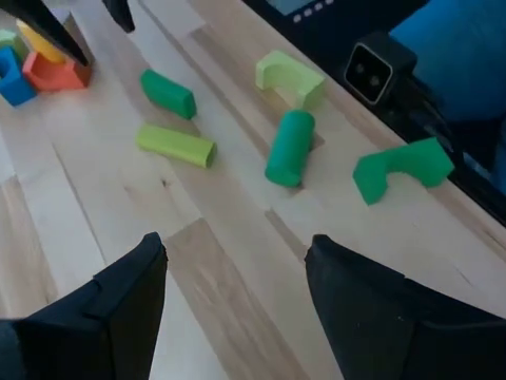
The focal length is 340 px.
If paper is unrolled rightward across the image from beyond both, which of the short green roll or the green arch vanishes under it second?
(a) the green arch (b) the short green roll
a
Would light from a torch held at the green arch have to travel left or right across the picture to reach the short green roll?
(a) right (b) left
b
